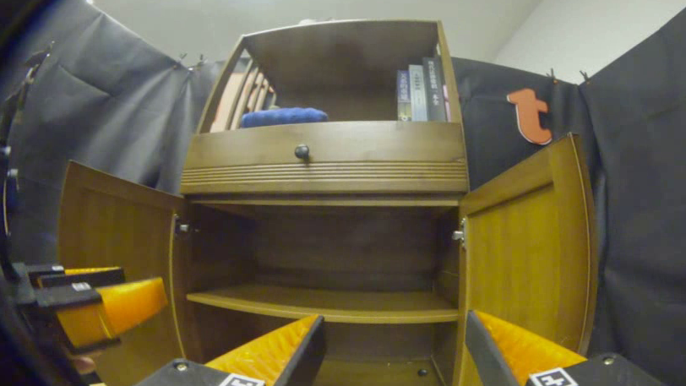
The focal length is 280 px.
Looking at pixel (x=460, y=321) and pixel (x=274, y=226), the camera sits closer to pixel (x=460, y=321).
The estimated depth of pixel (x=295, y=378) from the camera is 0.087 meters.
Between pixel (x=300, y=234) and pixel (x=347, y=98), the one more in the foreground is pixel (x=300, y=234).
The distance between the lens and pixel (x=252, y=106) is 0.815 meters.
